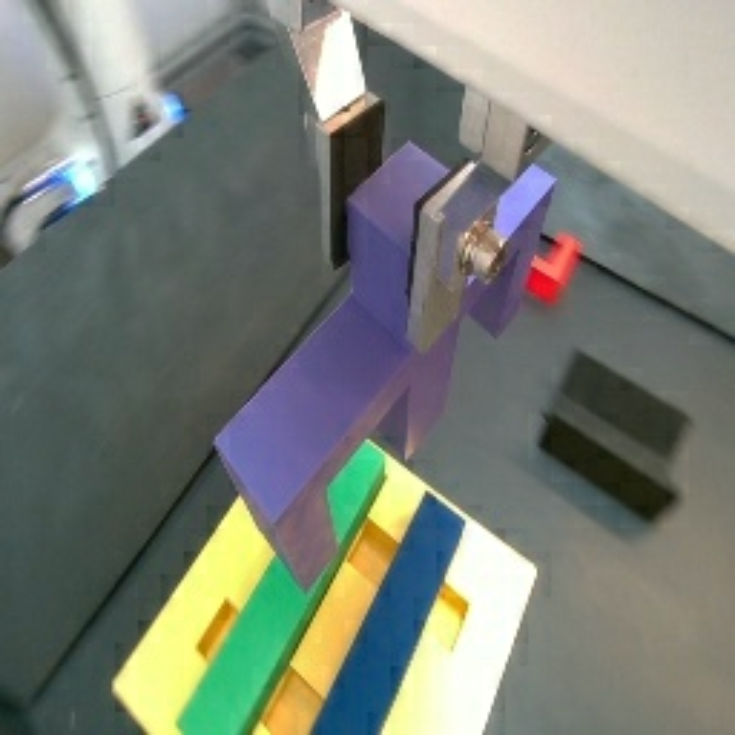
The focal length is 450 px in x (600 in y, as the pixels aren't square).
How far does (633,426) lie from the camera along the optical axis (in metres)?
0.461

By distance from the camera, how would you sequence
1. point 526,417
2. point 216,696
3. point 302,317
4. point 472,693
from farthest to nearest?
point 302,317, point 526,417, point 472,693, point 216,696

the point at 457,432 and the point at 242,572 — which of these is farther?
the point at 457,432

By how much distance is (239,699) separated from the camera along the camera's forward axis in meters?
0.292

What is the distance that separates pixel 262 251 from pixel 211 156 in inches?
3.48

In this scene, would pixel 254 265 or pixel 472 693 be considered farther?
pixel 254 265

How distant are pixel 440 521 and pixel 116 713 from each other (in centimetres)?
28.4

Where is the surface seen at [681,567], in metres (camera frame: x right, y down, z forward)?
(0.296, 0.135, 0.408)

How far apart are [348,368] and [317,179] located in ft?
1.396

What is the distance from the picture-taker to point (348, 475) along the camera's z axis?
0.363 metres

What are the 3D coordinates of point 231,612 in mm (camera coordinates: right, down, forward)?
(-102, 145, 357)

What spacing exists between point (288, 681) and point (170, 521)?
0.170m

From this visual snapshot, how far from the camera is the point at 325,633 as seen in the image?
0.334 m

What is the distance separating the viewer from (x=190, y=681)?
319mm

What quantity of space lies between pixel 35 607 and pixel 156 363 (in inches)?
6.94

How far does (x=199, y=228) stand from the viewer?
45.2 centimetres

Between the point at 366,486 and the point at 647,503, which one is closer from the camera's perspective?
the point at 366,486

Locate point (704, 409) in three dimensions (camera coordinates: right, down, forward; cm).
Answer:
(37.7, 3.1, 48.5)

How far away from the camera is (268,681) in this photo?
0.987 feet

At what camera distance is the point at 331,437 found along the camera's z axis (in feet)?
0.480

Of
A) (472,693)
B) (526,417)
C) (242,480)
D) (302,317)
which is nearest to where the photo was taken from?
(242,480)

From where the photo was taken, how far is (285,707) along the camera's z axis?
1.088ft

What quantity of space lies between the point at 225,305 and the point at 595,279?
457mm
